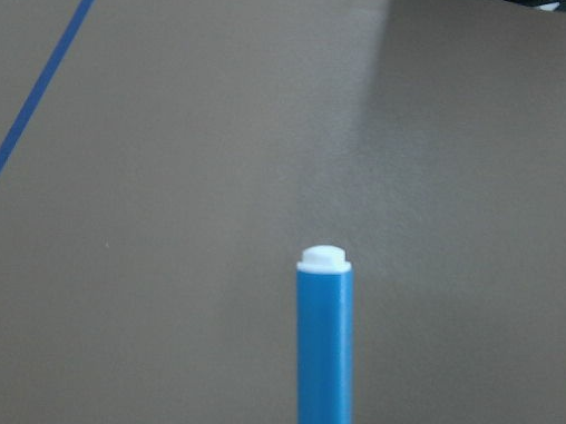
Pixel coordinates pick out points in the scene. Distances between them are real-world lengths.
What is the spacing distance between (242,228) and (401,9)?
222 millimetres

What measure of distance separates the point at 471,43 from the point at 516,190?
12.6cm

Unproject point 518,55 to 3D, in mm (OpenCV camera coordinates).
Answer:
(177, -118, 389)

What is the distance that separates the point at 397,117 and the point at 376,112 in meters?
0.015

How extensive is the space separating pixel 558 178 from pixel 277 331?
213mm

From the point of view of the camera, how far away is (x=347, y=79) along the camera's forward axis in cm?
38.8

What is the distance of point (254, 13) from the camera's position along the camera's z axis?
0.418 meters

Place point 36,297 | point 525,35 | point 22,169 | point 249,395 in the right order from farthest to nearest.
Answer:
point 525,35 → point 22,169 → point 36,297 → point 249,395

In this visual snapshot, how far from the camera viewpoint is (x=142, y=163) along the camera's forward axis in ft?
1.204

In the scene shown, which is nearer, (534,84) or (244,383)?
(244,383)

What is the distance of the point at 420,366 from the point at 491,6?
0.947ft

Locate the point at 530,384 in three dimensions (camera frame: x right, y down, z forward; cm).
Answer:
(14.2, 9.9, 29.5)

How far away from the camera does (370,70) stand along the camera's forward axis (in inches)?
15.35

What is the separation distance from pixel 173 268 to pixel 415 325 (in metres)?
0.156

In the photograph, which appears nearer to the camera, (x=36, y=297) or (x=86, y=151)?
(x=36, y=297)

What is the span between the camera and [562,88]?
375mm

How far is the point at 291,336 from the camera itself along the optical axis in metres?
0.312

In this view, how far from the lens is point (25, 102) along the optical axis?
393mm

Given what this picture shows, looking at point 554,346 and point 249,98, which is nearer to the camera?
point 554,346

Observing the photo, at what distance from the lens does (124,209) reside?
353 mm

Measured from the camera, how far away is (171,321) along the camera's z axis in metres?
0.320

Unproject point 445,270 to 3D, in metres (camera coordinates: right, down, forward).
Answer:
(0.102, 0.037, 0.324)

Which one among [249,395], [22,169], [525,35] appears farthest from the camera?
[525,35]
